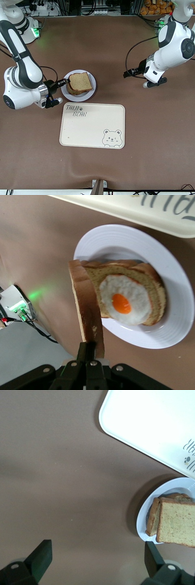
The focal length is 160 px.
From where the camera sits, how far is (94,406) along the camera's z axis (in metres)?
0.289

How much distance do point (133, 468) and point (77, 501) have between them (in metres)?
0.153

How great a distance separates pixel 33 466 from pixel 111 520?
0.232 metres

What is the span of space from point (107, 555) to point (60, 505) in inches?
9.05

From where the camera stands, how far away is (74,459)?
321mm

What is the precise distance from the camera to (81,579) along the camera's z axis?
1.594ft

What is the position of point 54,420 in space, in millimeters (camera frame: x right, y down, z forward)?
(-75, -118, 283)

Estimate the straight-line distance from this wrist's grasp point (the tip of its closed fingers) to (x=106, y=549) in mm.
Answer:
321

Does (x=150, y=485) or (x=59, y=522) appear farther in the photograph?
(x=150, y=485)

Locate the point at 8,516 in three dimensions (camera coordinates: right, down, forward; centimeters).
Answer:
(-18.3, 6.1, 33.5)

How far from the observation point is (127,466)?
1.189 feet

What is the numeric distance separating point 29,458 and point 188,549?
65.5 centimetres

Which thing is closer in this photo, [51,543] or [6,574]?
[6,574]

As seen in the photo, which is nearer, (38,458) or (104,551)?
(38,458)

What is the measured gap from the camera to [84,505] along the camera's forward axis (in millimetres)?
374

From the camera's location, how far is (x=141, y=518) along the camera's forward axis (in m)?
0.401

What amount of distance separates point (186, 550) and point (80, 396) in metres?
0.649

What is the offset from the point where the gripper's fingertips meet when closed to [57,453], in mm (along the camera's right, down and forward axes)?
(-78, -130, 144)

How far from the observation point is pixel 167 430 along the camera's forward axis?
346mm

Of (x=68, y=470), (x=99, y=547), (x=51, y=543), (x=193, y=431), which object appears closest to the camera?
(x=51, y=543)

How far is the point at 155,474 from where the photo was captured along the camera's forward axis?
39.6cm

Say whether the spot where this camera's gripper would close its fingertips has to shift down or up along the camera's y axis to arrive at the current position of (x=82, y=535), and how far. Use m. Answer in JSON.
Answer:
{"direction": "down", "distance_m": 0.060}

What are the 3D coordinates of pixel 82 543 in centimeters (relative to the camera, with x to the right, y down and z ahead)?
(-4.0, 14.9, 42.3)

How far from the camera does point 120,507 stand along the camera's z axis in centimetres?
40.8

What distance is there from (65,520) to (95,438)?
0.658 feet

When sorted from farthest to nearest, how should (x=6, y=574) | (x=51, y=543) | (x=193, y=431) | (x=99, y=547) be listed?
(x=99, y=547)
(x=193, y=431)
(x=51, y=543)
(x=6, y=574)

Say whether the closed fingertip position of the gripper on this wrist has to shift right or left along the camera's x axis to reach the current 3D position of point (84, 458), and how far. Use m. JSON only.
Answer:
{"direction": "left", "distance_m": 0.029}
